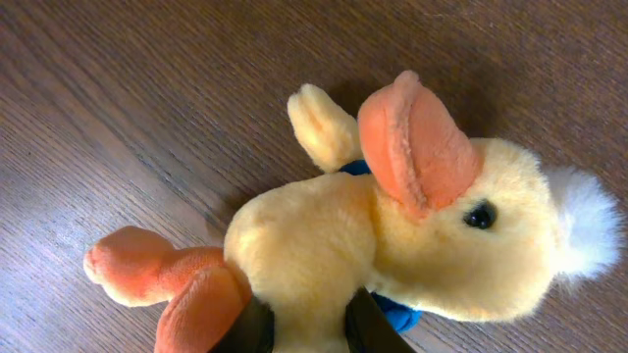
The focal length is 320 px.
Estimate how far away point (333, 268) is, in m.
0.076
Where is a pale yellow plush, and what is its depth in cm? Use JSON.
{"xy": [340, 231], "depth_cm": 8.0}
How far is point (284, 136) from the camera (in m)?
0.131
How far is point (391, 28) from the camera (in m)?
0.123
